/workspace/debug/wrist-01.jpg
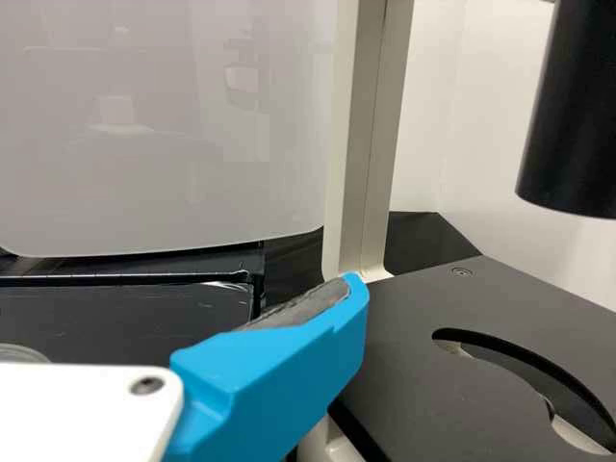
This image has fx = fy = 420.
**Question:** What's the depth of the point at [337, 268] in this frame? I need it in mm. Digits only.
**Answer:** 293

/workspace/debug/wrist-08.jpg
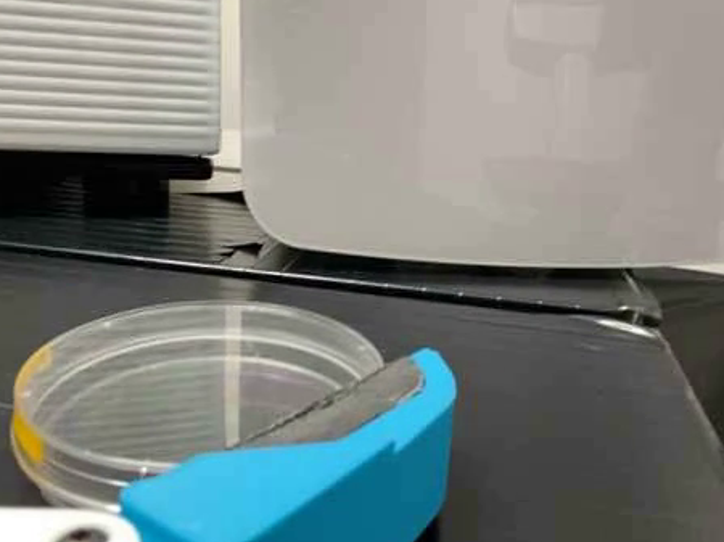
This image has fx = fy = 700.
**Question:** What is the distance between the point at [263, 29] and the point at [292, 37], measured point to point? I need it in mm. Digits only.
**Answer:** 11

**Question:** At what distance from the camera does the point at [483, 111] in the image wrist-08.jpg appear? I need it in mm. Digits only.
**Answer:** 282

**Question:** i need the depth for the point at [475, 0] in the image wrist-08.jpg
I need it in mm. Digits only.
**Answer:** 267

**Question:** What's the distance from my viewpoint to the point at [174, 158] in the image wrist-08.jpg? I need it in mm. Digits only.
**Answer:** 373

